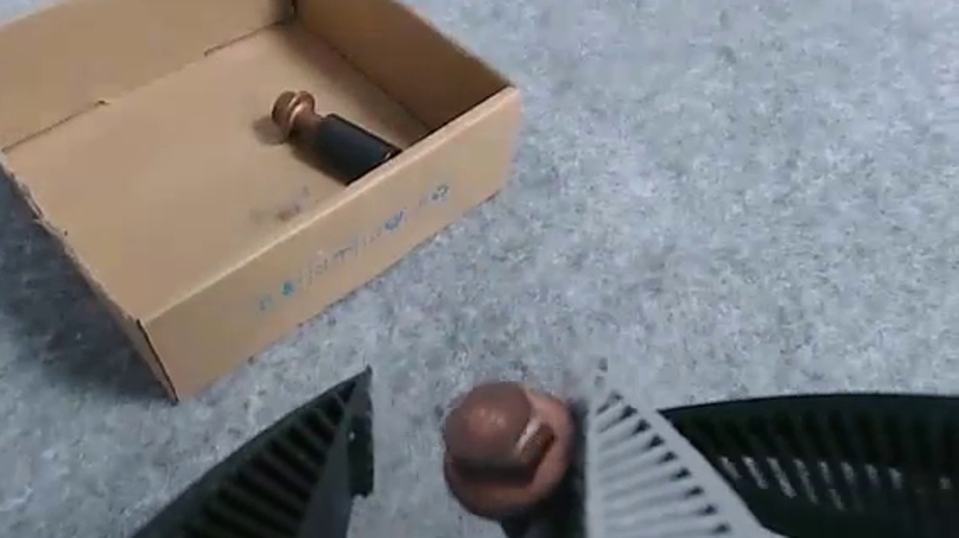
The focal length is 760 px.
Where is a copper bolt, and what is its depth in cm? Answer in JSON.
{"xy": [296, 117], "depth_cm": 29.8}
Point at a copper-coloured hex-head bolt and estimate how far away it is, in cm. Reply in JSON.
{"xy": [507, 434], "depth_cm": 11.1}
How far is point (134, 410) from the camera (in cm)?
24.5
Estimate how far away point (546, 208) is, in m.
0.291
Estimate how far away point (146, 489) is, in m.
0.230
